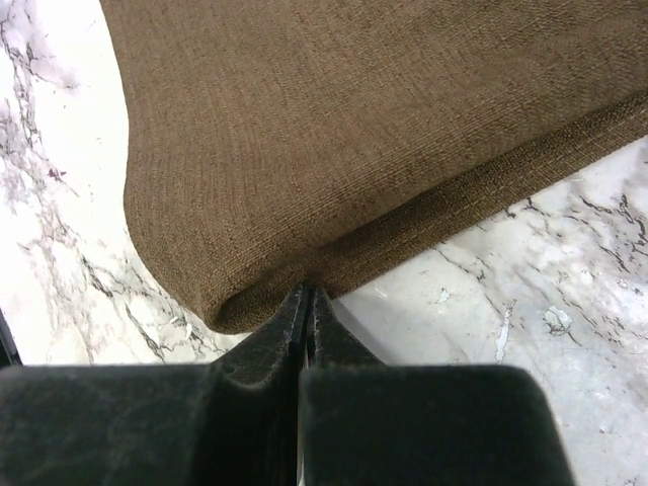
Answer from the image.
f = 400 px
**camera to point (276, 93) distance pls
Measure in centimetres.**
16 centimetres

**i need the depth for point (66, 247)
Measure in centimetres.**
21 centimetres

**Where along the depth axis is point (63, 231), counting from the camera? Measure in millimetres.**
213 millimetres

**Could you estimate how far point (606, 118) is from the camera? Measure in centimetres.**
12 centimetres

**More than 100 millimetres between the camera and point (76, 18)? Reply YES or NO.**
YES

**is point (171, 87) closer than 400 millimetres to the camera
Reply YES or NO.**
YES

